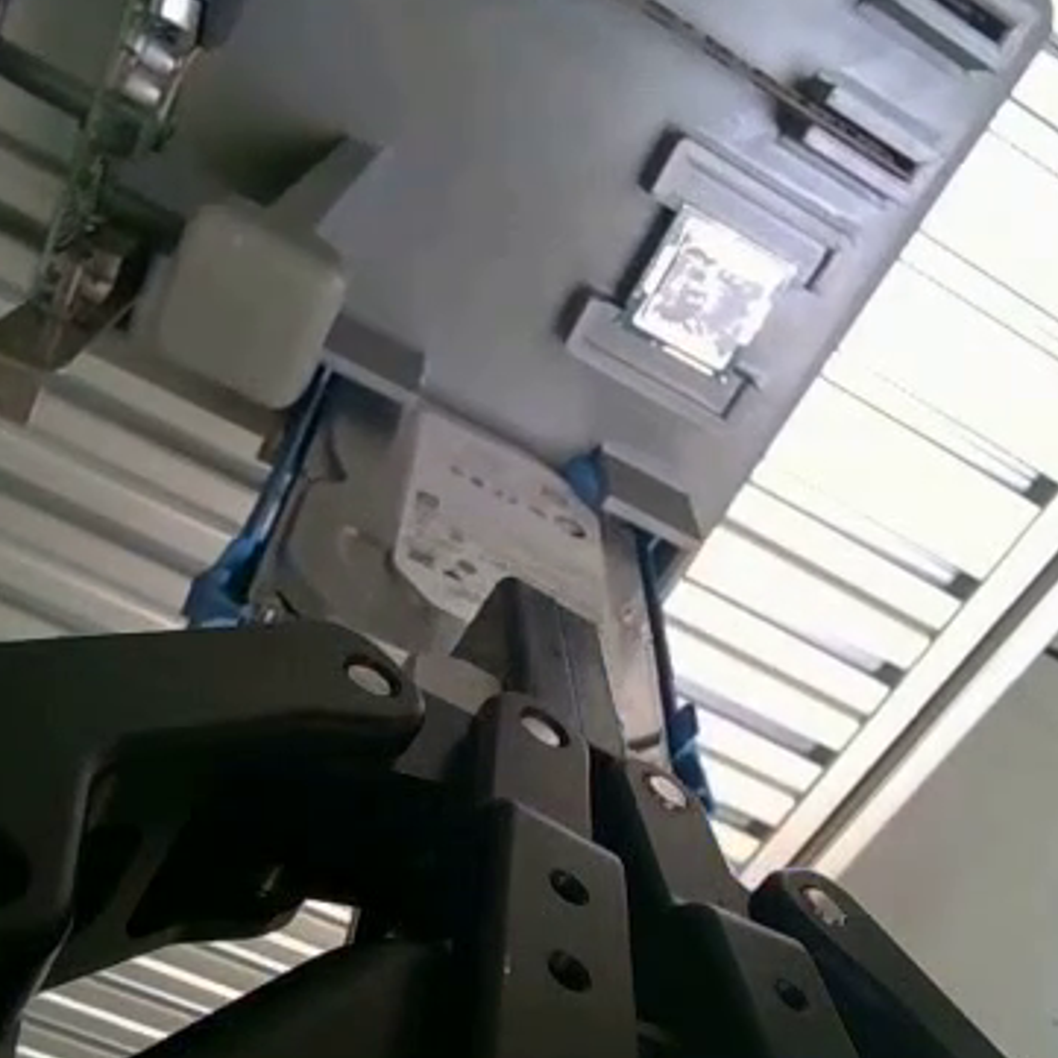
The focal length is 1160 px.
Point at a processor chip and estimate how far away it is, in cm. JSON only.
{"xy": [707, 297], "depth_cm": 32.2}
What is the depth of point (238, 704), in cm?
9.6
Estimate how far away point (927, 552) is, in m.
0.39
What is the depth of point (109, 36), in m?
0.31
